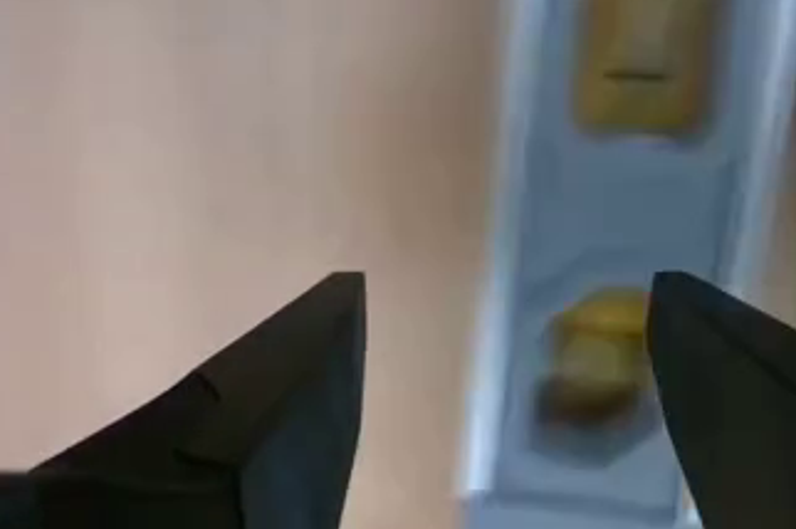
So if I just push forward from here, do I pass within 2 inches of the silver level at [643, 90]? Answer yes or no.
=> yes
